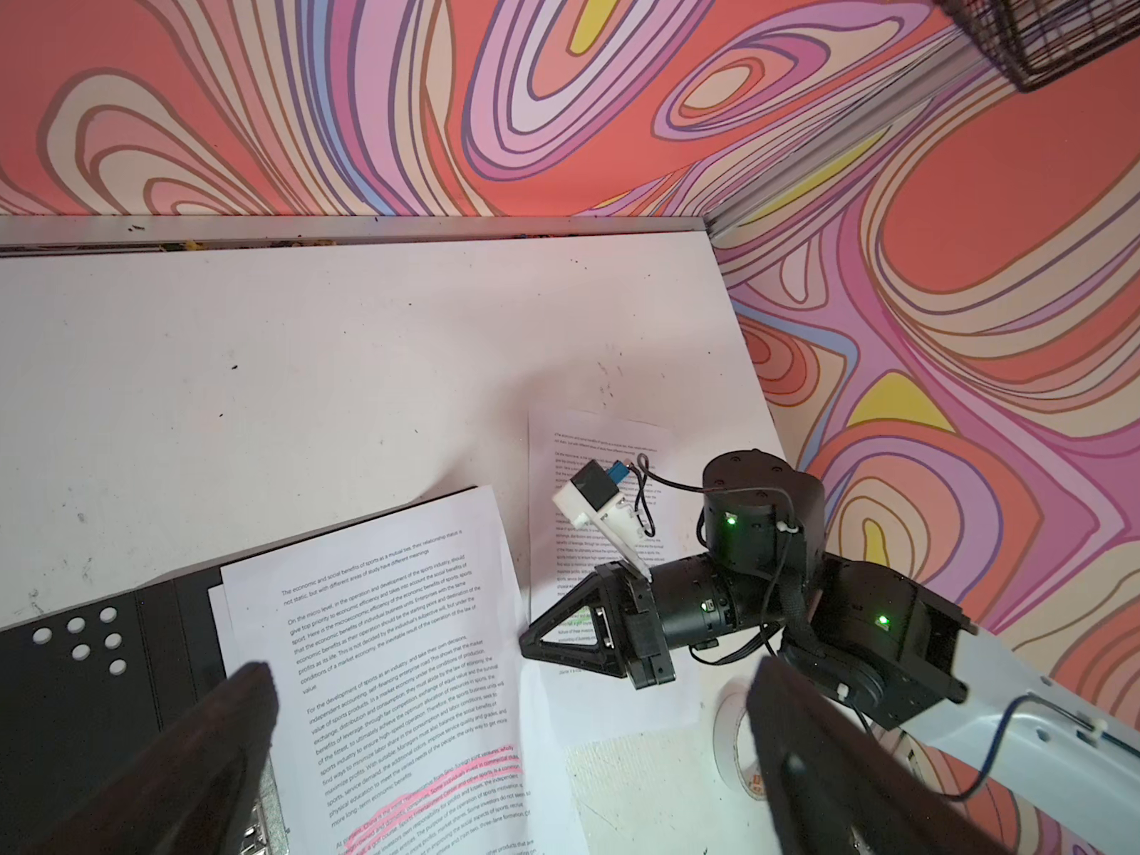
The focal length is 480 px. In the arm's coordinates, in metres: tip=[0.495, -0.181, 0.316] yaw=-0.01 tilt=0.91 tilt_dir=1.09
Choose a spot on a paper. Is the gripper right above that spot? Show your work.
Paper: pixel (416, 755)
Where the gripper would land: (283, 619)
Offset right in the picture ≈ 0.105 m
Offset up in the picture ≈ -0.094 m
Picture right, in the arm's axes = (cos(yaw), sin(yaw)) = (cos(-0.01), sin(-0.01)) = (1.000, -0.010)
Picture up, in the arm's axes = (-sin(yaw), cos(yaw)) = (0.010, 1.000)
Move = offset right × picture right + offset up × picture up = 0.105 × (1.000, -0.010) + (-0.094) × (0.010, 1.000) = (0.104, -0.095) m
New position = tip + move = (0.495, -0.181) + (0.104, -0.095) = (0.599, -0.276) m
Length of the move = √(0.104² + (-0.095)²) = 0.141 m
Lined up (within 0.02 m)? 0.141 ≥ 0.02, so no
